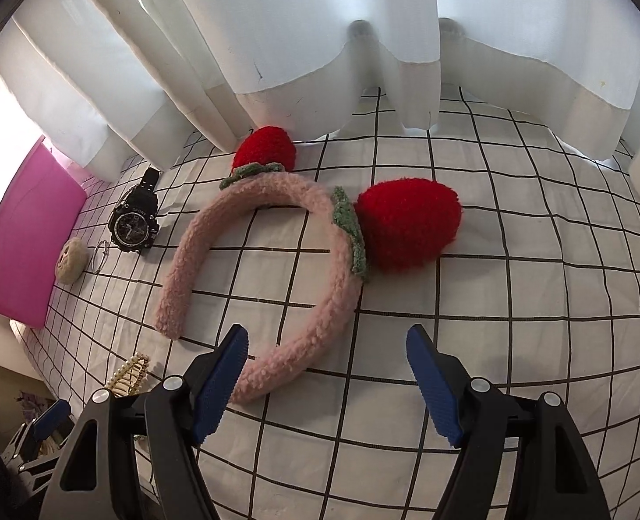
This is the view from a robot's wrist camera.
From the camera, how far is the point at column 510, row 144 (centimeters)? Depth: 18.0 centimeters.
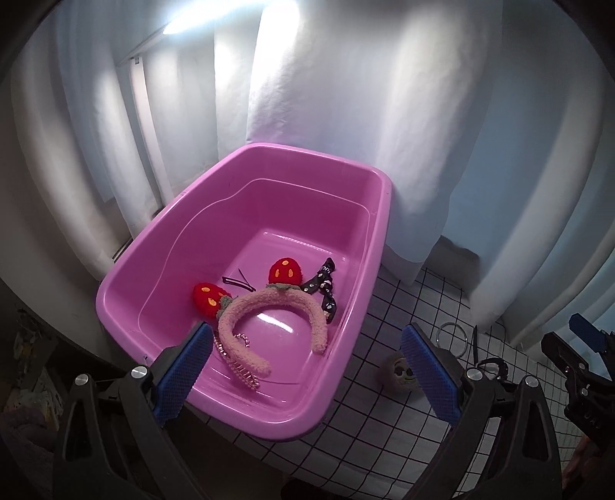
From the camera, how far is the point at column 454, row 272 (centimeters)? Depth: 42.6 centimeters.
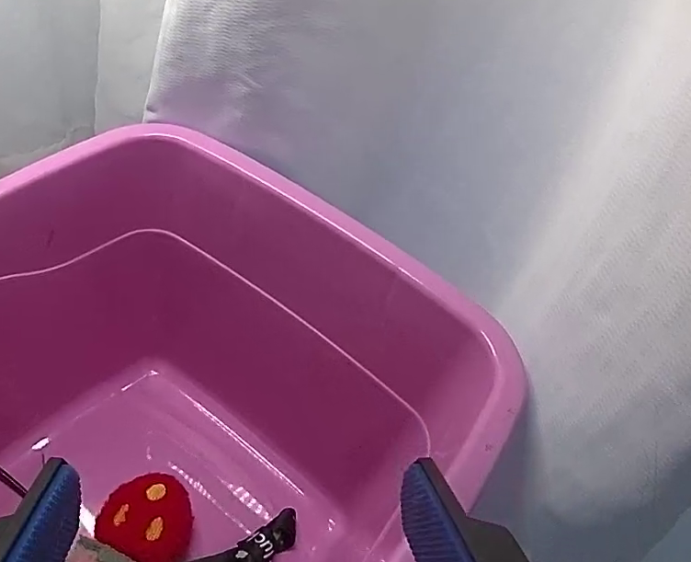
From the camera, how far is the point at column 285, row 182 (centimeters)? Depth: 28.2 centimeters.
